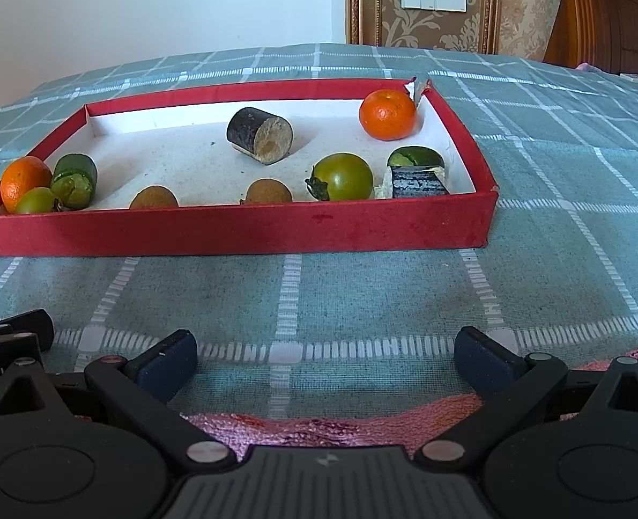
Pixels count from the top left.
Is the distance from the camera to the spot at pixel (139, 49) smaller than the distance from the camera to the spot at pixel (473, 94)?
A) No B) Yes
A
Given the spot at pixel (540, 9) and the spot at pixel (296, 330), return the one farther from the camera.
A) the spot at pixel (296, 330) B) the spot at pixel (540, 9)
B
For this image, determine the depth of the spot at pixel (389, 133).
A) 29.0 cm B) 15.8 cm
A
